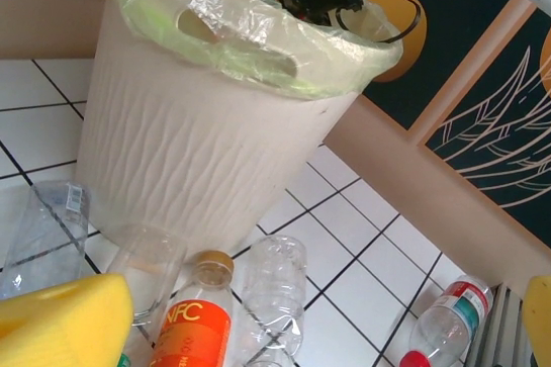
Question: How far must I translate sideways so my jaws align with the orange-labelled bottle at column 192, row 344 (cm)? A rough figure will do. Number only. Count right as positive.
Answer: -10

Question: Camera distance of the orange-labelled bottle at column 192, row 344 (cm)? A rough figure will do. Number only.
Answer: 31

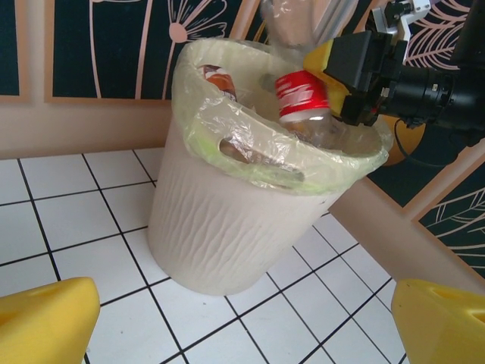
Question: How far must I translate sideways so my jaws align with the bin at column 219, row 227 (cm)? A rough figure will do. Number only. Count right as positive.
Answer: -3

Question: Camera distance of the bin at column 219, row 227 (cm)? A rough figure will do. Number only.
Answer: 33

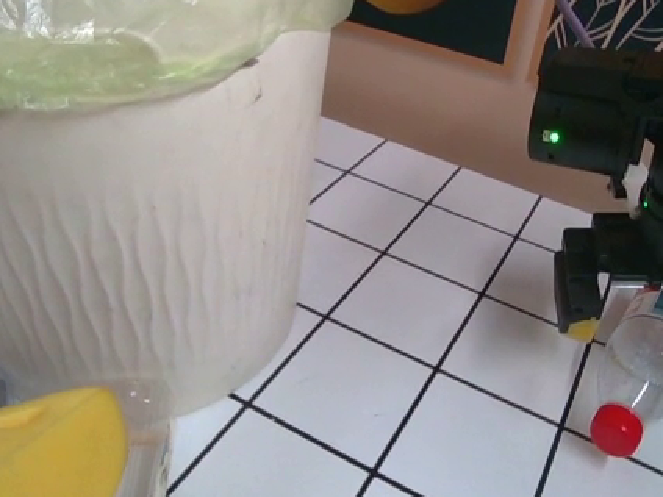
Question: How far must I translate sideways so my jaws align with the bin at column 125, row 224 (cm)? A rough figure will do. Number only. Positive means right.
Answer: -15

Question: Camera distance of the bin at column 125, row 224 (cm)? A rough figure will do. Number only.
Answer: 30

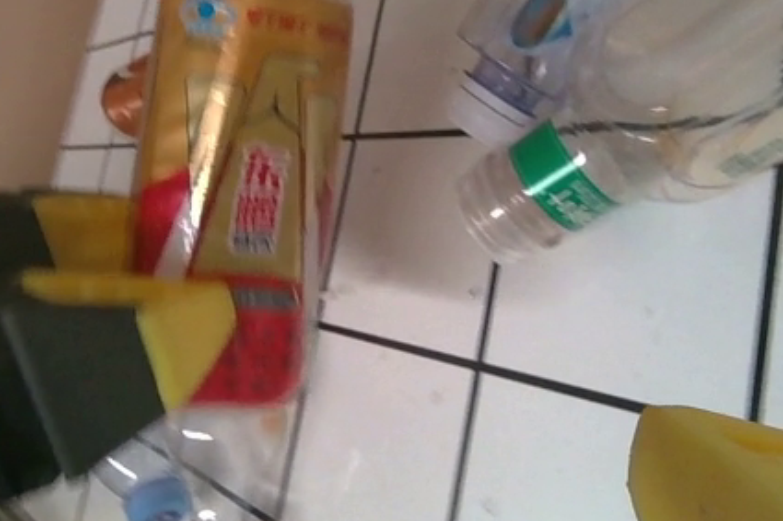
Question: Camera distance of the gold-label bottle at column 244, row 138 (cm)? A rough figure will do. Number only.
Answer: 22

